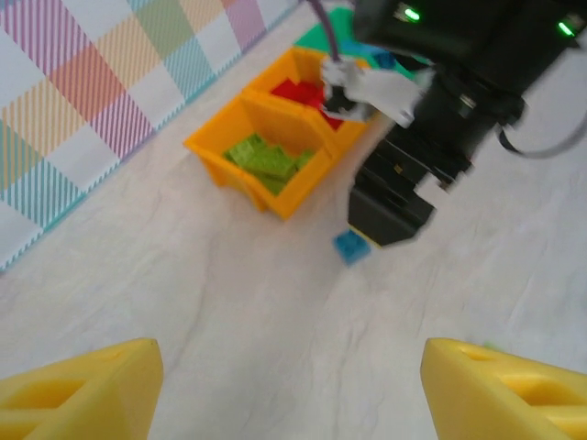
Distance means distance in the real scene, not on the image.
Determine the distance from the spot at pixel (509, 389) to the spot at pixel (188, 189).
Answer:
About 0.532 meters.
distance the spot at pixel (482, 398) and the spot at pixel (215, 193)
Answer:
0.494 meters
Looking at this photo, what's the depth of the spot at pixel (193, 147)?
Answer:
I'd say 0.480 meters.
How much distance lies between the spot at pixel (193, 147) and the spot at pixel (348, 243), point to point?
Answer:
About 0.242 meters, straight-line.
the spot at pixel (188, 189) further from lens than the spot at pixel (348, 243)
True or false?
Answer:
true
